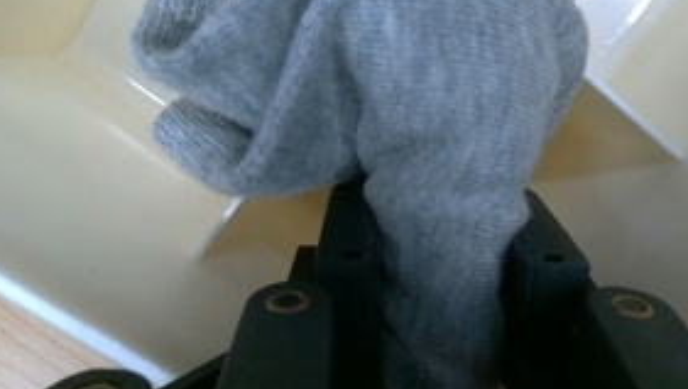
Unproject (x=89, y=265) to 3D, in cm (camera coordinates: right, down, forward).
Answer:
(-3.6, 1.0, 7.9)

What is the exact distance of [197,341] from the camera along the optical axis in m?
0.069

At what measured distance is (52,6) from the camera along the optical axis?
120 millimetres

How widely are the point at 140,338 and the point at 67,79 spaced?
8.2 centimetres

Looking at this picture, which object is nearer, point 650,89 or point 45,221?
point 45,221

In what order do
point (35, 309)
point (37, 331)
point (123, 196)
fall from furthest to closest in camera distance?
1. point (37, 331)
2. point (123, 196)
3. point (35, 309)

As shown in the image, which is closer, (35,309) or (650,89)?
(35,309)

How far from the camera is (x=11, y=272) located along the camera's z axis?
0.224ft

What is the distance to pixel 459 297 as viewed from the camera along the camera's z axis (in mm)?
79

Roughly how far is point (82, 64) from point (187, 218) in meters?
0.056

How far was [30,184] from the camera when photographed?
0.282 feet

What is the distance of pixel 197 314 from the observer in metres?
0.080

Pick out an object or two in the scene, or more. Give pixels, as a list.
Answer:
- grey sock (407, 94)

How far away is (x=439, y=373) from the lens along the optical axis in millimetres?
80

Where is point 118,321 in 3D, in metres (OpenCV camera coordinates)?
(-0.029, 0.017, 0.071)

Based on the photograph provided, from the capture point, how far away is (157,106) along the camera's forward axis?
135mm
